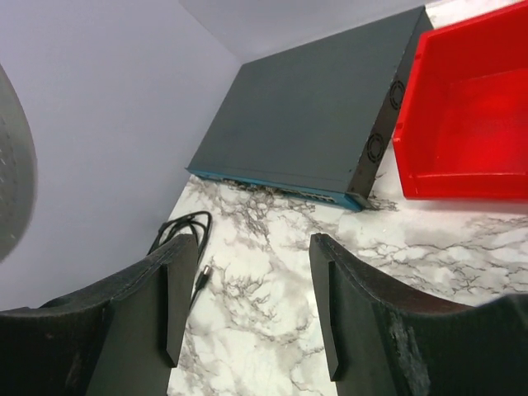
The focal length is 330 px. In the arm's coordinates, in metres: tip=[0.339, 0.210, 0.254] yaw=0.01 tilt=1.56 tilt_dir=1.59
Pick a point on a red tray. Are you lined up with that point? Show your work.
Red tray: at (460, 140)
Where the gripper would land, going straight down: (436, 346)
Error right in the picture ≈ 0.096 m
Error up in the picture ≈ 0.194 m
Picture right, in the arm's axes = (cos(yaw), sin(yaw)) = (cos(0.01), sin(0.01)) = (1.000, 0.010)
Picture up, in the arm's axes = (-sin(yaw), cos(yaw)) = (-0.010, 1.000)
Move = error right × picture right + error up × picture up = 0.096 × (1.000, 0.010) + 0.194 × (-0.010, 1.000) = (0.094, 0.195) m
Goal = tip + move = (0.339, 0.210) + (0.094, 0.195) = (0.433, 0.405) m
Distance to move = √(0.094² + 0.195²) = 0.216 m
Lined up (within 0.02 m)? 0.216 ≥ 0.02, so no
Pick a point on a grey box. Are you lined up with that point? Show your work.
Grey box: at (303, 124)
Where the gripper would land, going straight down: (436, 346)
Error right in the picture ≈ -0.075 m
Error up in the picture ≈ 0.328 m
Picture right, in the arm's axes = (cos(yaw), sin(yaw)) = (cos(0.01), sin(0.01)) = (1.000, 0.010)
Picture up, in the arm's axes = (-sin(yaw), cos(yaw)) = (-0.010, 1.000)
Move = error right × picture right + error up × picture up = -0.075 × (1.000, 0.010) + 0.328 × (-0.010, 1.000) = (-0.078, 0.327) m
Goal = tip + move = (0.339, 0.210) + (-0.078, 0.327) = (0.261, 0.537) m
Distance to move = √((-0.078)² + 0.327²) = 0.336 m
Lined up (within 0.02 m)? 0.336 ≥ 0.02, so no
